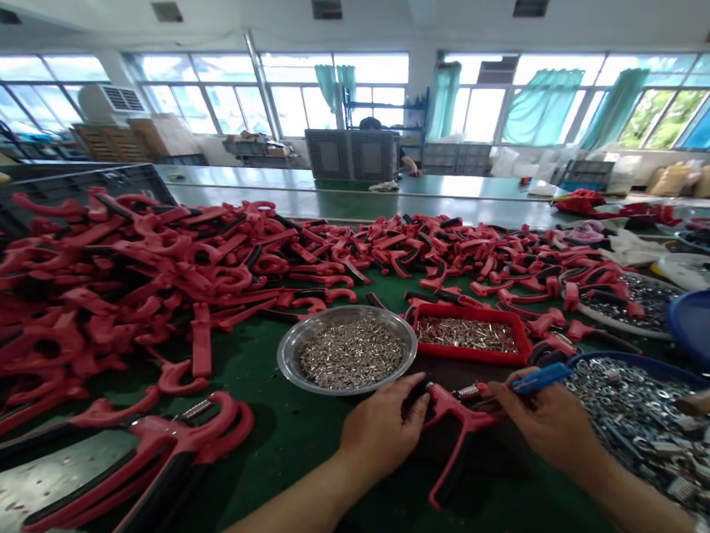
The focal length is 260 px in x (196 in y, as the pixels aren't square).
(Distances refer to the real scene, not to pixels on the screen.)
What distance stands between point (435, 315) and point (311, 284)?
30.0cm

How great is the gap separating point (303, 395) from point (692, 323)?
62.4 cm

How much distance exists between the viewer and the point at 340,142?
1.764 meters

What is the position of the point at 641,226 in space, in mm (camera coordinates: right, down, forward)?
(1263, -240, 938)

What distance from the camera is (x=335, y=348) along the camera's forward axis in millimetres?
394

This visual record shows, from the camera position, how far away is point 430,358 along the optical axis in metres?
0.347

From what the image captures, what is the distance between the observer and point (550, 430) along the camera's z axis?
0.586 feet

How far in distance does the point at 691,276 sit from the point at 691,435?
0.530m

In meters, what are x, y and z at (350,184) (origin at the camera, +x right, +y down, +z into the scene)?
(-0.005, -0.782, 1.938)

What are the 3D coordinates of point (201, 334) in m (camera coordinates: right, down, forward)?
(-0.226, 0.139, 0.435)

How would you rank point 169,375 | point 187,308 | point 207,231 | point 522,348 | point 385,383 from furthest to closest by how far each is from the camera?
point 207,231 > point 187,308 > point 169,375 > point 522,348 > point 385,383

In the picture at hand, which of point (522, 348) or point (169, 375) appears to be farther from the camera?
point (169, 375)

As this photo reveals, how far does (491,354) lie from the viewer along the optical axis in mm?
334

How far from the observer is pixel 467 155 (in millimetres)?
4486

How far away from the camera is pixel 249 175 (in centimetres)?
755.0

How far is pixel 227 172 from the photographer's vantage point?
7.070 metres

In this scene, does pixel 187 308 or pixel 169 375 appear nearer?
pixel 169 375

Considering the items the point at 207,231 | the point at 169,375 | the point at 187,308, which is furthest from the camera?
the point at 207,231

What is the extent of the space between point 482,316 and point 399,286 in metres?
0.208

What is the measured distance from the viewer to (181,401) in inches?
14.30

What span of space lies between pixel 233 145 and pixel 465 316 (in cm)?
655.6

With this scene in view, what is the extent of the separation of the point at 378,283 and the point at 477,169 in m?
5.203

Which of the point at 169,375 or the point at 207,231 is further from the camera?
the point at 207,231
